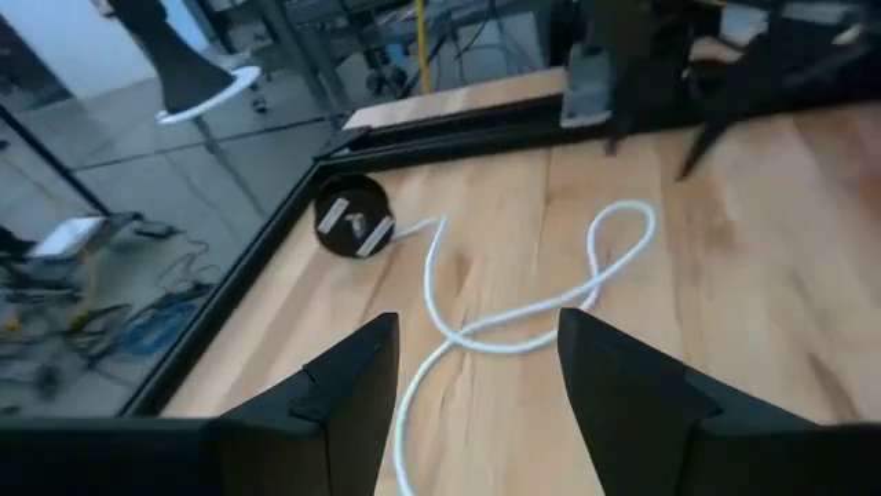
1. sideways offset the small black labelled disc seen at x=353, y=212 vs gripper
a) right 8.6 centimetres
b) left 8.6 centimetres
b) left 8.6 centimetres
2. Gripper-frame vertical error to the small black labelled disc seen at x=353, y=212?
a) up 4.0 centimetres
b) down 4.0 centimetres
b) down 4.0 centimetres
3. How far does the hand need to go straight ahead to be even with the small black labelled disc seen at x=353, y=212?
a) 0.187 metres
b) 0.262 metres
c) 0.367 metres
b) 0.262 metres
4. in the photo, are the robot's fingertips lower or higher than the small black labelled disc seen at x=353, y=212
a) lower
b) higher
a) lower
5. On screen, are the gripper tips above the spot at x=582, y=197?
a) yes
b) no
b) no
